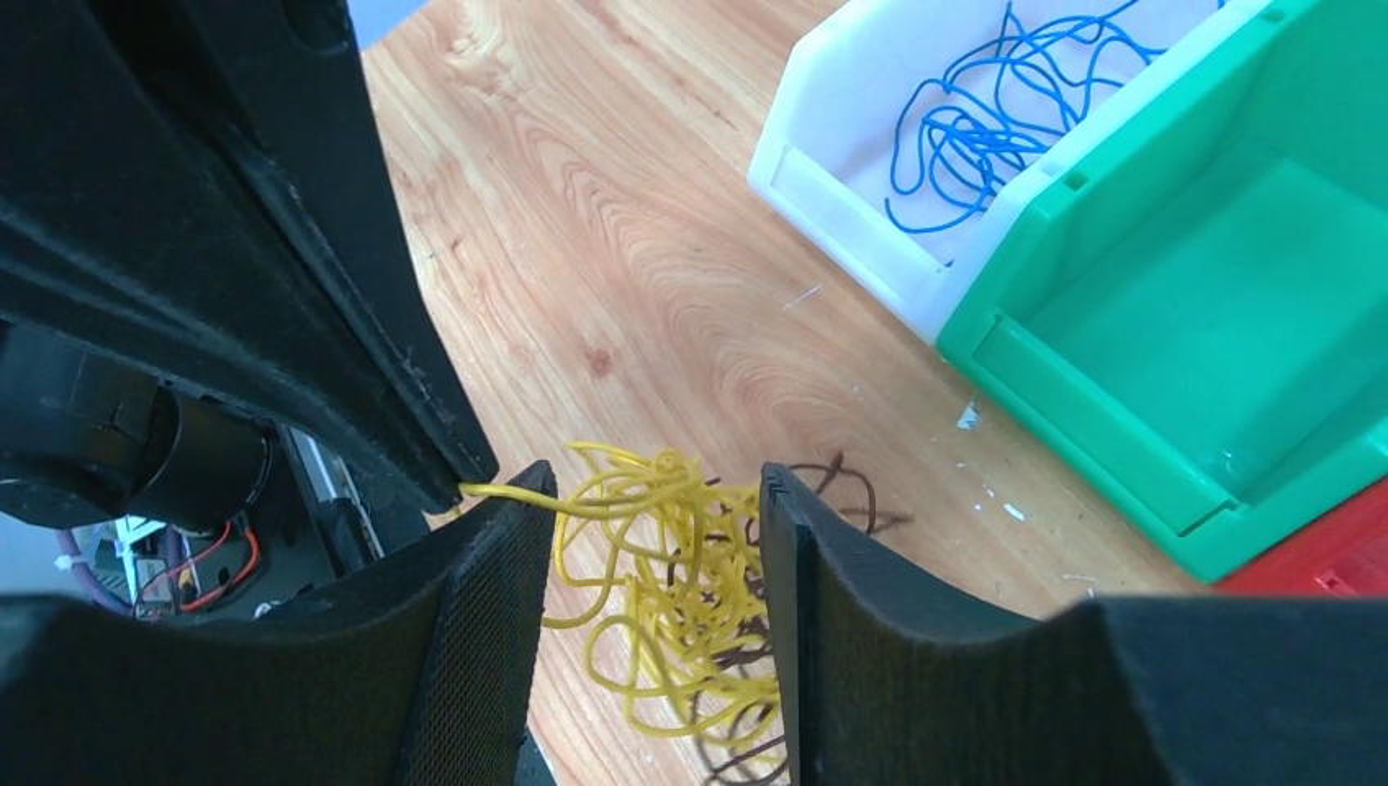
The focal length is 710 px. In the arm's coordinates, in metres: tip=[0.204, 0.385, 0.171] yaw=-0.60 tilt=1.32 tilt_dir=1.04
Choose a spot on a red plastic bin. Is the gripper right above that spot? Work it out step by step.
Red plastic bin: at (1328, 560)
Spot straight below the gripper: (775, 596)
Offset right in the image ~ 0.165 m
Offset up in the image ~ -0.006 m, ignoring height (the point only appears above the landing spot because of the viewpoint)
Image right, in the arm's axes = (cos(yaw), sin(yaw)) = (cos(-0.60), sin(-0.60)) = (0.825, -0.565)
Image up, in the arm's axes = (-sin(yaw), cos(yaw)) = (0.565, 0.825)
Move = offset right * image right + offset up * image up = 0.165 * (0.825, -0.565) + (-0.006) * (0.565, 0.825) = (0.133, -0.098) m
Goal = tip + move = (0.204, 0.385) + (0.133, -0.098) = (0.337, 0.287) m
Distance to move = sqrt(0.133**2 + (-0.098)**2) = 0.165 m
Lined up (within 0.02 m)? 0.165 >= 0.02, so no
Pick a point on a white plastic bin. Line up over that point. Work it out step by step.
White plastic bin: at (889, 41)
Spot straight below the gripper: (775, 596)
Offset right in the image ~ 0.073 m
Offset up in the image ~ 0.224 m
Image right, in the arm's axes = (cos(yaw), sin(yaw)) = (cos(-0.60), sin(-0.60)) = (0.825, -0.565)
Image up, in the arm's axes = (-sin(yaw), cos(yaw)) = (0.565, 0.825)
Move = offset right * image right + offset up * image up = 0.073 * (0.825, -0.565) + 0.224 * (0.565, 0.825) = (0.187, 0.144) m
Goal = tip + move = (0.204, 0.385) + (0.187, 0.144) = (0.391, 0.529) m
Distance to move = sqrt(0.187**2 + 0.144**2) = 0.236 m
Lined up to begin with (within 0.02 m)? 0.236 >= 0.02, so no
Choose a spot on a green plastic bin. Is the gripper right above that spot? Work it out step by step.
Green plastic bin: at (1169, 326)
Spot straight below the gripper: (775, 596)
Offset right in the image ~ 0.167 m
Offset up in the image ~ 0.097 m
Image right, in the arm's axes = (cos(yaw), sin(yaw)) = (cos(-0.60), sin(-0.60)) = (0.825, -0.565)
Image up, in the arm's axes = (-sin(yaw), cos(yaw)) = (0.565, 0.825)
Move = offset right * image right + offset up * image up = 0.167 * (0.825, -0.565) + 0.097 * (0.565, 0.825) = (0.193, -0.014) m
Goal = tip + move = (0.204, 0.385) + (0.193, -0.014) = (0.397, 0.371) m
Distance to move = sqrt(0.193**2 + (-0.014)**2) = 0.194 m
Lined up (within 0.02 m)? 0.194 >= 0.02, so no
